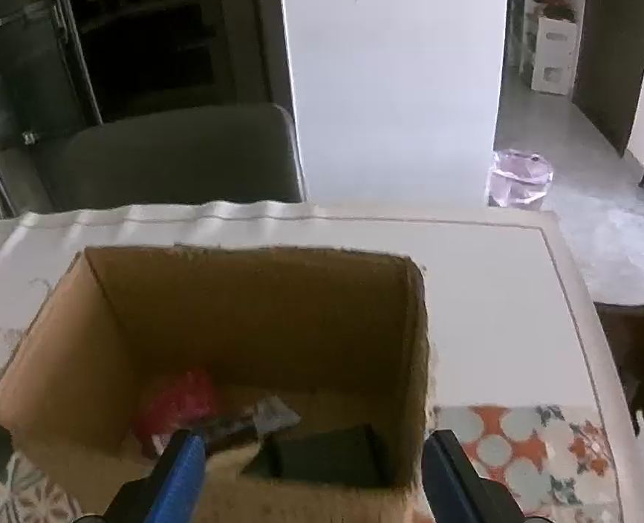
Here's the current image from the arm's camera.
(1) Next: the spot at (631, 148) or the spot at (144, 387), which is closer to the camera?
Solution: the spot at (144, 387)
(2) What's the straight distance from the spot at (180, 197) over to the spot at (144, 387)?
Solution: 33.3 cm
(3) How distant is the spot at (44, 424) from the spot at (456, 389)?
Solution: 31.6 cm
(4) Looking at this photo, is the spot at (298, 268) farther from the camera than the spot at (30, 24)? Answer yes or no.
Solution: no
